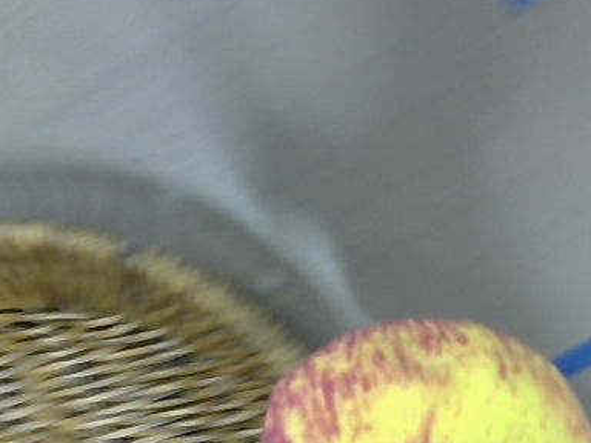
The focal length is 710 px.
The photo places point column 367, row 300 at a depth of 26cm.
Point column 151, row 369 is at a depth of 26cm.
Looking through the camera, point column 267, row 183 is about 26cm away.
